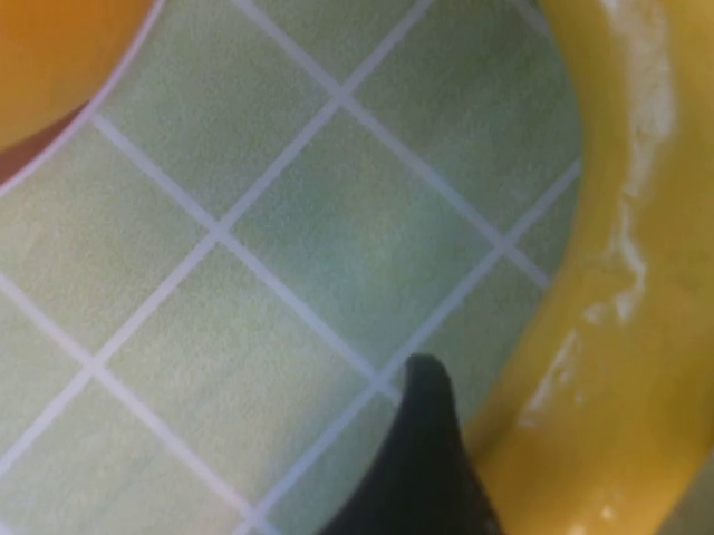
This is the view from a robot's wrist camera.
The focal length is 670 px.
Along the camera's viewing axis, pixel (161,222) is 14.1 cm out.
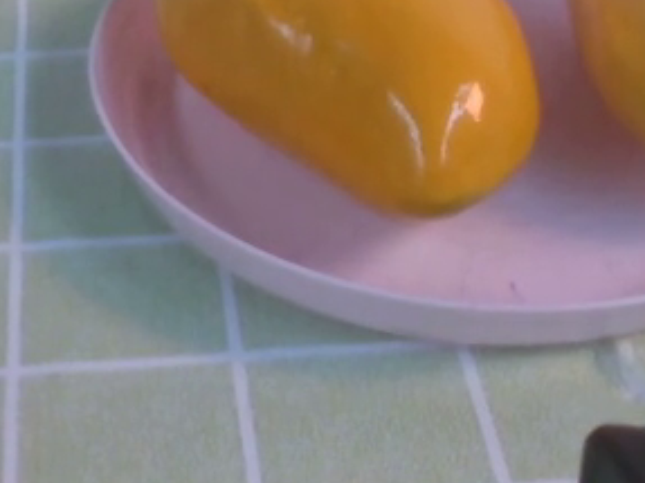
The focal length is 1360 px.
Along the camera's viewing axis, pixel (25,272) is 31.1 cm out.
